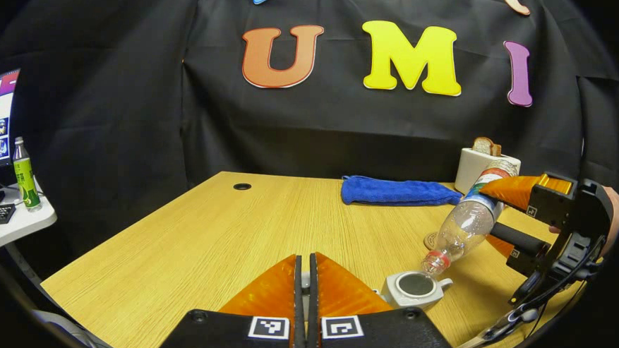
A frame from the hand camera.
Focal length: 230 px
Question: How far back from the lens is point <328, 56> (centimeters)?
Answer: Approx. 65.9 cm.

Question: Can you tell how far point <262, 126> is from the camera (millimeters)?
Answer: Approx. 736 mm.

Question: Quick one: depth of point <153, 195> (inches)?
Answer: Approx. 26.9 in.

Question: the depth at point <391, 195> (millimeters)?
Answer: Approx. 556 mm.

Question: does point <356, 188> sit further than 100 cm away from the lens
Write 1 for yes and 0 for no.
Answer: 0

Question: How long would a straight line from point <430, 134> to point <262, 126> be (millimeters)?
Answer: Approx. 562 mm.

